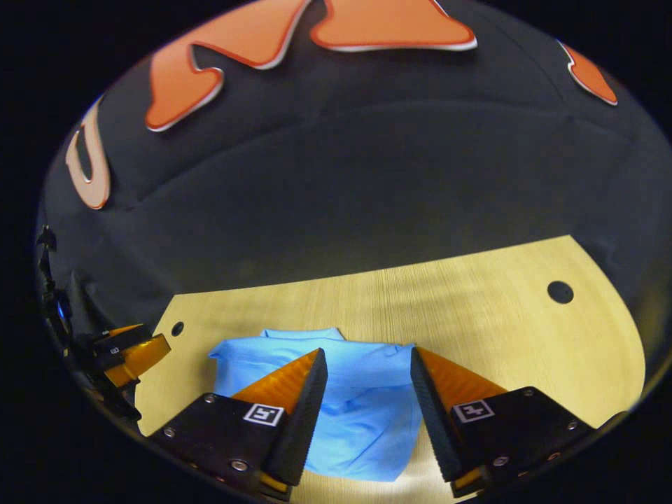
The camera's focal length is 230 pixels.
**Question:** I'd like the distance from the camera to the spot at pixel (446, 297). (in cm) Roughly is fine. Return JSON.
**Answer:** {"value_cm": 31}

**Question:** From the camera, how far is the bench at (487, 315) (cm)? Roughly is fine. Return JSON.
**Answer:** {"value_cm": 26}

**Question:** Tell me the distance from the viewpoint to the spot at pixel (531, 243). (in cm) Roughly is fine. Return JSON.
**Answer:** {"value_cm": 32}

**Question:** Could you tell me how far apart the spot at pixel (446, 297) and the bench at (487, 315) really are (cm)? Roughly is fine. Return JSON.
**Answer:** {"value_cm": 7}

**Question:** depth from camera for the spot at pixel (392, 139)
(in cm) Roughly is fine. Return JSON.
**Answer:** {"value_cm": 19}

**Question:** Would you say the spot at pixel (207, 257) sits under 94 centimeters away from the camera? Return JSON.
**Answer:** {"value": true}

